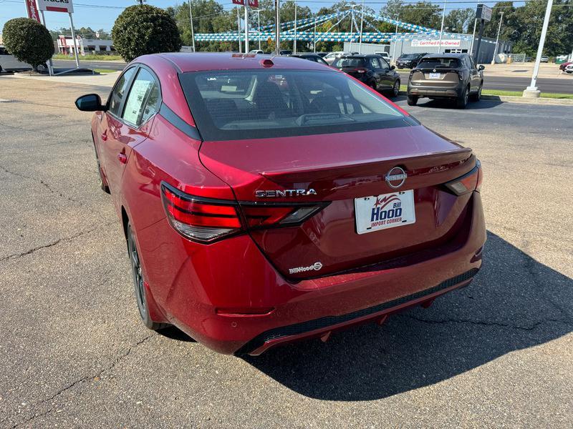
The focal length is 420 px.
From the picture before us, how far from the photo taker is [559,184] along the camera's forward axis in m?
5.79

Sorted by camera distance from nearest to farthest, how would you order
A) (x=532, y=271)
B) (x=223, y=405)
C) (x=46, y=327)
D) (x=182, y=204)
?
(x=182, y=204)
(x=223, y=405)
(x=46, y=327)
(x=532, y=271)

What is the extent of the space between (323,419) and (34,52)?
3171cm

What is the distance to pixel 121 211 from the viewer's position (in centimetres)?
294

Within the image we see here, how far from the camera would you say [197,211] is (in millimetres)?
1785

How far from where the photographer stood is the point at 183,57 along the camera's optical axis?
9.87 ft

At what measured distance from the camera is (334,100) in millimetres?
2896

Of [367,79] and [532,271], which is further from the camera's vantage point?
[367,79]

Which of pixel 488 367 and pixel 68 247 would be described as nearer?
pixel 488 367

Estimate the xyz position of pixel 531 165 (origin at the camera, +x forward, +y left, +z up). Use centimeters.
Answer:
(678, -392, 79)

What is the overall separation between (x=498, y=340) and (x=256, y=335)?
169 centimetres

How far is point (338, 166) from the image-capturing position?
1.88m

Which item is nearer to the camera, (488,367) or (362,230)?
(362,230)

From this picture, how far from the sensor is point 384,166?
1.96 meters

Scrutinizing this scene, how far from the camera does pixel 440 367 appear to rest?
247 centimetres

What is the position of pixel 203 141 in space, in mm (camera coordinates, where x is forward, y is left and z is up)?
(2084, 407, 361)

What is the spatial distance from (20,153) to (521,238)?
25.7 feet

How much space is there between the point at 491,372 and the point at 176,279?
1.85 metres

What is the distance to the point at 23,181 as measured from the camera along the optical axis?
5.87 metres

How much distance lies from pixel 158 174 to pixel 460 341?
2.09 metres

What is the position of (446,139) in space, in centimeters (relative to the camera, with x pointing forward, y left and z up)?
(260, -98, 46)

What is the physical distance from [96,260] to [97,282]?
40 centimetres

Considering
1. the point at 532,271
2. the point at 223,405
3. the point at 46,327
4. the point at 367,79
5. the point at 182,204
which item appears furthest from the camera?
the point at 367,79
